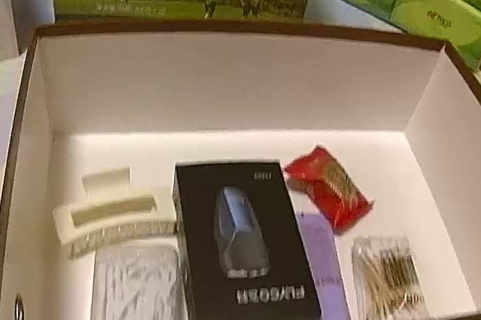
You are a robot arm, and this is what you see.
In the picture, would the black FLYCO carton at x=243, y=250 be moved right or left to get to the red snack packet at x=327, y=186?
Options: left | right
right
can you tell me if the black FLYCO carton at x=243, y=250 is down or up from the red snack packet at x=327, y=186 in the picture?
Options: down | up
down
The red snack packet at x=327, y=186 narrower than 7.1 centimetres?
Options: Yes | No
Yes
